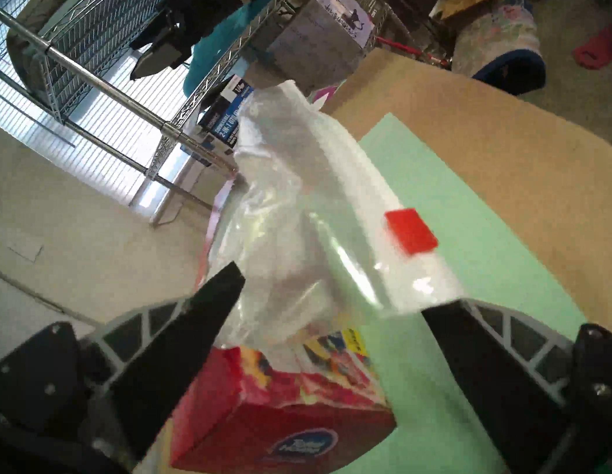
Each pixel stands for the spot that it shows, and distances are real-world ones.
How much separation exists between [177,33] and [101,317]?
3.380 ft

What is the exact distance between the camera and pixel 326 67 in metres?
1.28

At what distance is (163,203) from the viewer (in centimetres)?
108.1

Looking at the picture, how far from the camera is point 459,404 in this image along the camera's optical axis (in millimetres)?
107

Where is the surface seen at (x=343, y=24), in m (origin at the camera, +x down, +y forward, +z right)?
(-0.892, 1.059, 0.149)

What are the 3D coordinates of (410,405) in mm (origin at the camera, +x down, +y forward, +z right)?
(78, 123, 47)

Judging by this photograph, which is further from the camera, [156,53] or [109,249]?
[109,249]

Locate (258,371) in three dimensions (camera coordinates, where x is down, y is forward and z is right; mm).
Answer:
(51, 107, -18)

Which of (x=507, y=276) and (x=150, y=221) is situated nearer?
(x=507, y=276)

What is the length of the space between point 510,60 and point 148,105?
1.57 metres

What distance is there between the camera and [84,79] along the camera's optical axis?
1.688 ft

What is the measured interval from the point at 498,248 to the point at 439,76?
18.5 centimetres

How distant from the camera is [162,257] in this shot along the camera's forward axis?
1.08m

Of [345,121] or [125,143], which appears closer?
[345,121]

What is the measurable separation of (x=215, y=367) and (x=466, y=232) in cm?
13.2

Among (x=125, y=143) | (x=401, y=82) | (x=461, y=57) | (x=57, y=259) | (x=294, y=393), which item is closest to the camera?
(x=294, y=393)

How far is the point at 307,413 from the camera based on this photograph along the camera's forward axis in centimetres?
10.4

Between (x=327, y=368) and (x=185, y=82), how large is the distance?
51.25 inches

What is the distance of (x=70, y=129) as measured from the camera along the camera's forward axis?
3.064 feet

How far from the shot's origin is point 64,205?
893 millimetres

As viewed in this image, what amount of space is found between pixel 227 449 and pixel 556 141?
0.666 ft

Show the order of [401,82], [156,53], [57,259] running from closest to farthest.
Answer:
[401,82]
[156,53]
[57,259]

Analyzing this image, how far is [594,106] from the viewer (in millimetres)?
746
